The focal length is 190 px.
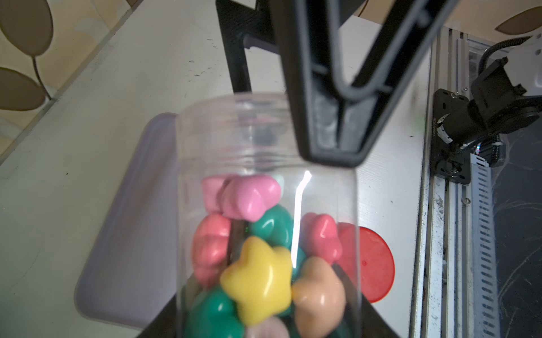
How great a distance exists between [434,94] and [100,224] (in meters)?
0.688

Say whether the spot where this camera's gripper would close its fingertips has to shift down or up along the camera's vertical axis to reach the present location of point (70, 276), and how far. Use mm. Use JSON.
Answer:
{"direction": "down", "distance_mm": 97}

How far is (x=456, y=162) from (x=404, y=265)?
211 mm

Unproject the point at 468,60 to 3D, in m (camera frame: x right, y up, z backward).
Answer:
(0.481, 0.244, -0.460)

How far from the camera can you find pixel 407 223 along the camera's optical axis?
0.330 meters

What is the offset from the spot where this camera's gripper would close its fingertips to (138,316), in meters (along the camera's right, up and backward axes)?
(-0.185, -0.144, -0.168)

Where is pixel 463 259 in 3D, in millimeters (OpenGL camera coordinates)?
(320, -142, -313)

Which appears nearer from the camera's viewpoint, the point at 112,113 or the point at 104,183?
the point at 104,183

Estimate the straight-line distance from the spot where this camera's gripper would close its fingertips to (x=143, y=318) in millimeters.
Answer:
284

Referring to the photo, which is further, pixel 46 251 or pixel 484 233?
pixel 484 233

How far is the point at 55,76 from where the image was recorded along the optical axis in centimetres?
37.4

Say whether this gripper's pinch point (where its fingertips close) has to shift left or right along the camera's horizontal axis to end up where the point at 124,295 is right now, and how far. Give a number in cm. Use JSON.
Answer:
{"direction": "left", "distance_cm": 20.9}

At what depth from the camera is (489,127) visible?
302 millimetres

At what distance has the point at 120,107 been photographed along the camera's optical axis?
1.195 feet

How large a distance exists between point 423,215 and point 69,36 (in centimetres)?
74.7

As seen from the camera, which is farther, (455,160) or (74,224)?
(455,160)

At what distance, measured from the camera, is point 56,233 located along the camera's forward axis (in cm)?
29.0

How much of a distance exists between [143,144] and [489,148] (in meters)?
0.666

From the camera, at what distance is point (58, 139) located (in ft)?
1.105

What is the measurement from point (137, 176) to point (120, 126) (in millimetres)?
105

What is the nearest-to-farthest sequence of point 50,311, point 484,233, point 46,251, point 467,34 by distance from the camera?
point 50,311, point 46,251, point 484,233, point 467,34

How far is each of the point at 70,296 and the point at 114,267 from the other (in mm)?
62

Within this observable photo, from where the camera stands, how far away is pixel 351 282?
66 mm

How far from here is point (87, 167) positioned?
32.5 centimetres

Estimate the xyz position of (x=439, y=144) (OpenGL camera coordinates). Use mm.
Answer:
(332, 43, -373)

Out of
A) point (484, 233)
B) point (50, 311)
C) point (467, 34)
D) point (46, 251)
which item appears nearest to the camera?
point (50, 311)

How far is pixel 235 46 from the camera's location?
0.356ft
